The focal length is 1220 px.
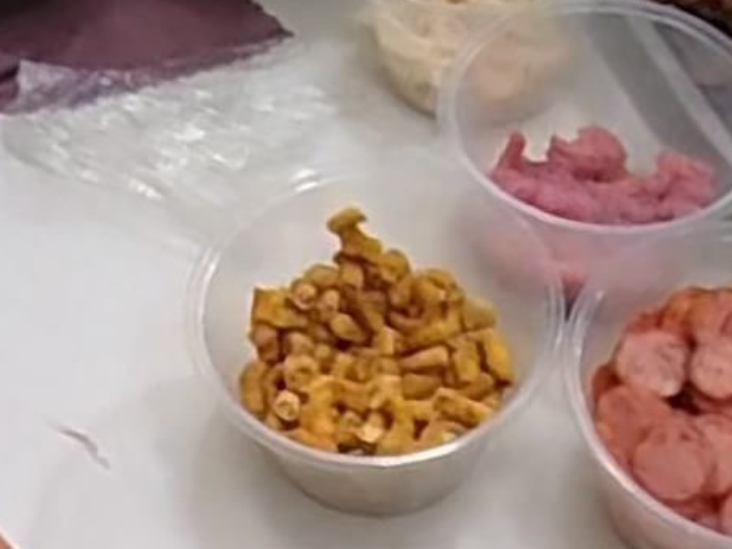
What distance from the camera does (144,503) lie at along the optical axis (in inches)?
23.78

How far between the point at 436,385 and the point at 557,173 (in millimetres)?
177

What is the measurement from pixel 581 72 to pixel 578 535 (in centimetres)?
31.7

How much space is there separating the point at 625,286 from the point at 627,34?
191 mm

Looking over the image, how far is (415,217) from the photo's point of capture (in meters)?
0.702

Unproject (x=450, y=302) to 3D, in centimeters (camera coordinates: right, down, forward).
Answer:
(4.3, 1.4, 61.3)

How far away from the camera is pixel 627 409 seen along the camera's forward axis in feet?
1.767

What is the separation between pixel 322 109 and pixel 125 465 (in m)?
0.260

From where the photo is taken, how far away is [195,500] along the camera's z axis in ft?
1.970

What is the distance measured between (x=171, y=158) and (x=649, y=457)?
0.337 meters

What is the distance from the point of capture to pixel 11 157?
0.703 meters

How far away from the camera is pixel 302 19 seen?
804mm

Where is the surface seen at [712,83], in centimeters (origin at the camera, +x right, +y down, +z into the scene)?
(20.2, -11.1, 70.4)

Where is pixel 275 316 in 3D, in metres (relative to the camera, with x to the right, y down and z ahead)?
(-0.043, 0.020, 0.591)

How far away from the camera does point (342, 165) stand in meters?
0.712

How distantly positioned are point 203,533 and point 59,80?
0.321 metres

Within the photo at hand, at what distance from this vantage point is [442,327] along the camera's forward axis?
0.610 meters

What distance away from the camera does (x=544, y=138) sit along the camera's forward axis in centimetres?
71.8
